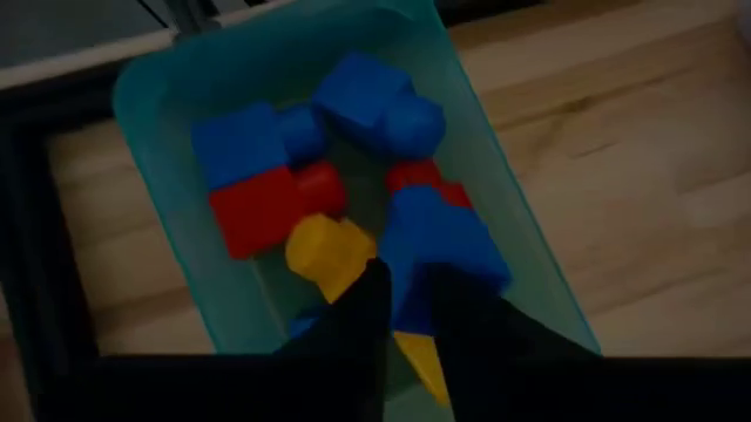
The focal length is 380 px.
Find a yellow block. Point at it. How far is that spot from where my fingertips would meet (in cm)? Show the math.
Where the fingertips would meet: pixel (413, 280), depth ≈ 11.0 cm
Yellow block: pixel (330, 251), depth ≈ 15.1 cm
Ahead = object depth - fingertip depth = 15.1 - 11.0 = 4.1 cm
Right of the fingertips ≈ -2.9 cm
Down from the fingertips ≈ -0.4 cm
Distance = √(ahead² + right² + down²) = √(4.1² + (-2.9)² + (-0.4)²) = 5.0 cm
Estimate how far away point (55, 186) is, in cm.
19.6
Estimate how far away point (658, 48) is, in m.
0.224
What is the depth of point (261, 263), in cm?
19.5
